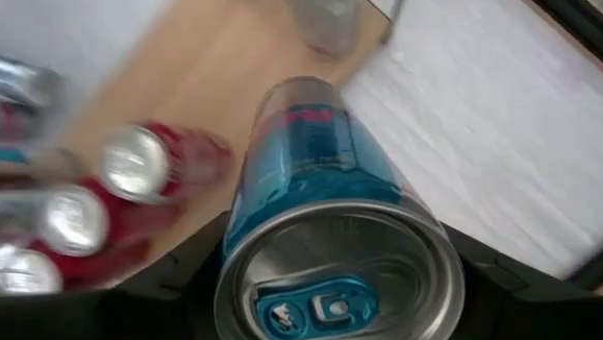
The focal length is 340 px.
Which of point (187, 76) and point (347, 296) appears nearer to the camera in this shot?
point (347, 296)

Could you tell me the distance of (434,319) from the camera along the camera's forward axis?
0.072 meters

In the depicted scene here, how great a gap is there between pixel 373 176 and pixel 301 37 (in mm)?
262

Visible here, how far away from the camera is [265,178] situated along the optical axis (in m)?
0.078

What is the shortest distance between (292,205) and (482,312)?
0.044 metres

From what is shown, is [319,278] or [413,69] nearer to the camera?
[319,278]

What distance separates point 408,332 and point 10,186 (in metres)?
0.371

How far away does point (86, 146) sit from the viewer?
38.8 centimetres

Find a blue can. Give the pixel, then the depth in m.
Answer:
[313, 171], 0.072 m

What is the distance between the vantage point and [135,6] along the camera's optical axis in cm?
41.9

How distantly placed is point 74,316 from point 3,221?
0.369 m

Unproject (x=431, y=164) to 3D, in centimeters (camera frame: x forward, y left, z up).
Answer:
(37.5, -14.4, 0.6)

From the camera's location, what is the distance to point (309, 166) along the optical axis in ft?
0.243

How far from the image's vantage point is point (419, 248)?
2.64 inches

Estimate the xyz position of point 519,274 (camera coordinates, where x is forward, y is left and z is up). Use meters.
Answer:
(0.065, -0.042, -0.020)

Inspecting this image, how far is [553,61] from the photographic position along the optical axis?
1.148 feet

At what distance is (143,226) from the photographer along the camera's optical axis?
291 mm

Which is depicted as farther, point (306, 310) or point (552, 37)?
point (552, 37)
